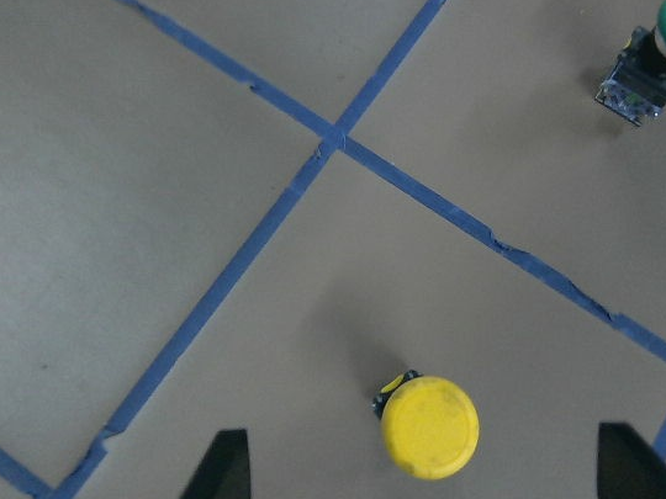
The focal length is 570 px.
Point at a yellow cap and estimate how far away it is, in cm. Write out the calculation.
Pixel: (431, 420)
Edges: (429, 376), (429, 478)
Span in pixels = 478 − 376 = 102 px
True span ≈ 4.0 cm
Depth = focal length × true span ÷ span in pixels = 570 × 4.0 ÷ 102 = 22.4 cm
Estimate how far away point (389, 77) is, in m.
0.346
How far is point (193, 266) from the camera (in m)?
0.316
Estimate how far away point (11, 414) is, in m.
0.296
